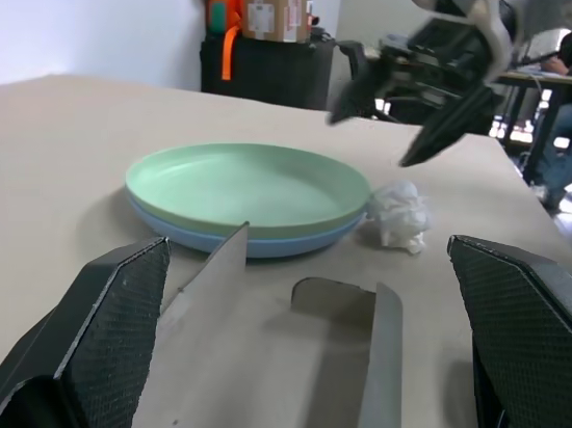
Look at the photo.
The camera depth at the surface at (362, 74) is 32.6 cm.
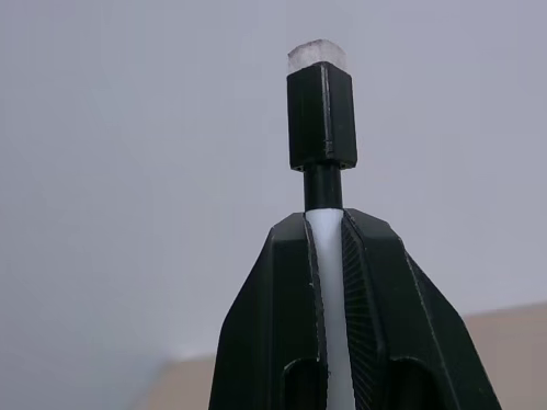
The camera depth at the black-capped marker at pixel (321, 121) is 10.2 cm.
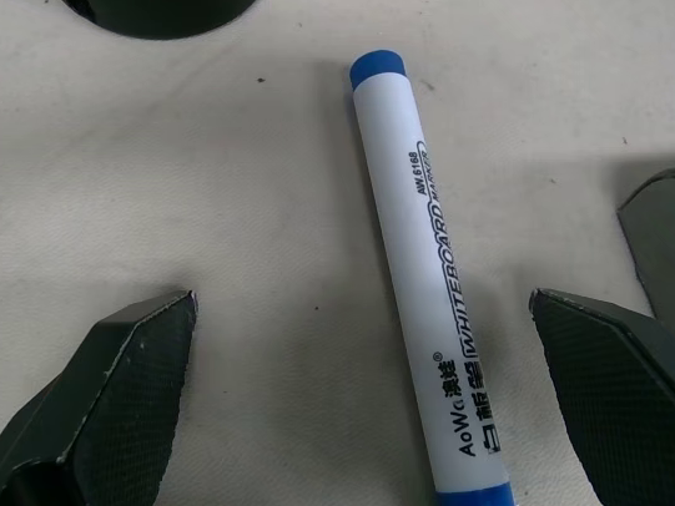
The camera depth at the blue-capped marker at pixel (431, 299) is 9.7 cm.
